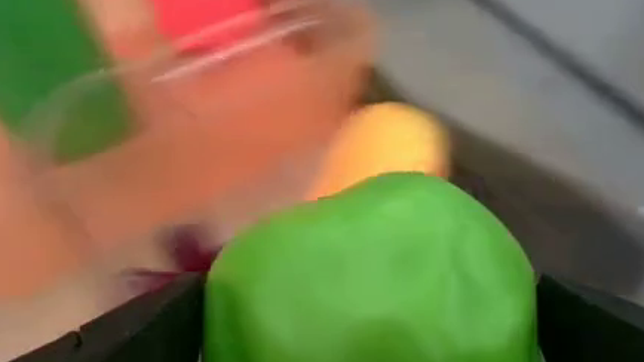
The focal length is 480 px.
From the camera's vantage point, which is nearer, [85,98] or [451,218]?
[451,218]

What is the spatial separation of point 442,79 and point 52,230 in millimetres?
239

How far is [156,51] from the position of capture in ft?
1.092

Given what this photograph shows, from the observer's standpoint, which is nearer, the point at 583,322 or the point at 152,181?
the point at 583,322

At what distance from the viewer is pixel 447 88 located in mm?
293

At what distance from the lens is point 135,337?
0.237ft

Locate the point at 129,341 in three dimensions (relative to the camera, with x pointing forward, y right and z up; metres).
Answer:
(0.070, -0.029, -0.024)

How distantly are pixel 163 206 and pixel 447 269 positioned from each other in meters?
0.197

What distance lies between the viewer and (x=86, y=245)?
9.65 inches

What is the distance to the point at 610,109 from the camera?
124.5 centimetres

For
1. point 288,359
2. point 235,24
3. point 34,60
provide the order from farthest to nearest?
point 235,24 > point 34,60 > point 288,359

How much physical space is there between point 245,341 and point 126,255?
0.619 feet

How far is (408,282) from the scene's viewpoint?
0.073 meters

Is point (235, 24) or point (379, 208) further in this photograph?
point (235, 24)

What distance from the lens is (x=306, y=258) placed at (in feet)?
0.257

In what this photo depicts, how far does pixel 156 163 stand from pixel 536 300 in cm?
17.3

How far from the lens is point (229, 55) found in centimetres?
32.6

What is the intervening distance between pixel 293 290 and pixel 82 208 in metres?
0.175

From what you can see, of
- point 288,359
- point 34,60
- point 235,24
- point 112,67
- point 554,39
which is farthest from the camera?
point 554,39

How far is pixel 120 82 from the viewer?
0.259 meters

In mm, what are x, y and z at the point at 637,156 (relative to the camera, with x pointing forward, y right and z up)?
(1150, 761, 58)

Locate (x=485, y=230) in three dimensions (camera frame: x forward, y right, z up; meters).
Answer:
(0.085, 0.029, -0.009)
